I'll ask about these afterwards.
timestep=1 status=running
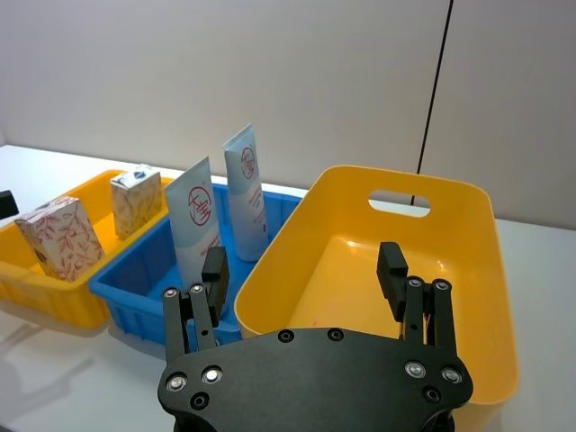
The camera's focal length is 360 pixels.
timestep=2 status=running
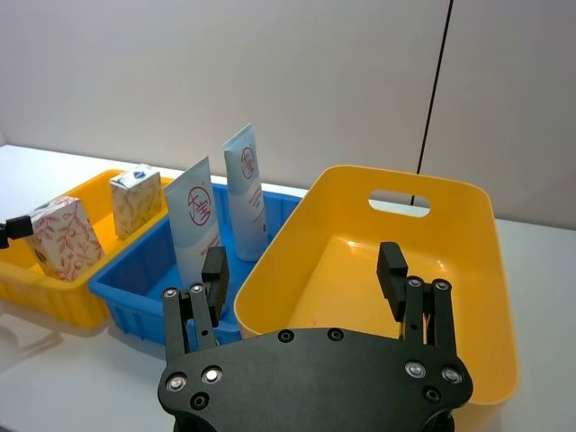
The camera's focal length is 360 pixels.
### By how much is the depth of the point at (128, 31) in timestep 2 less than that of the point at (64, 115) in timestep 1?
155 mm.

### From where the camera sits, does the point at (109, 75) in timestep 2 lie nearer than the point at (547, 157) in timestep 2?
No.

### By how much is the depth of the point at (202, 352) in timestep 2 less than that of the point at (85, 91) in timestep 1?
573 mm.

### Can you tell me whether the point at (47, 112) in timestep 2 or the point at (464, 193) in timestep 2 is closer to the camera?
The point at (464, 193) in timestep 2.

